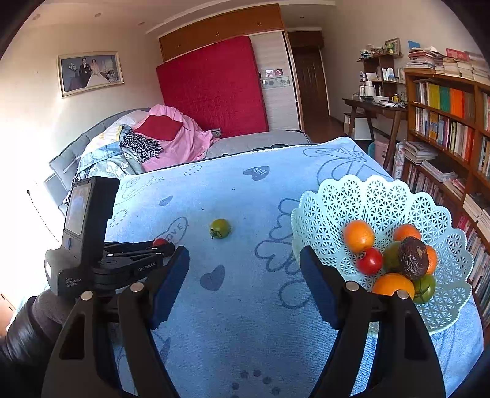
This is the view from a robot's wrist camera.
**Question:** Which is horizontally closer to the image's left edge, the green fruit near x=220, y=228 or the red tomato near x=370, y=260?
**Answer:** the green fruit

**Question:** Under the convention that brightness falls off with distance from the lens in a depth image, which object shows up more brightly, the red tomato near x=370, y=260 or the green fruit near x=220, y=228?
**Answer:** the red tomato

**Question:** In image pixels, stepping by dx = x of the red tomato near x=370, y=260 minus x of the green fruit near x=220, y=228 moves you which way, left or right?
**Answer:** right

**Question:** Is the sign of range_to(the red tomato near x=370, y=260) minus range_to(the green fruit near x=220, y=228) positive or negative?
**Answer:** negative

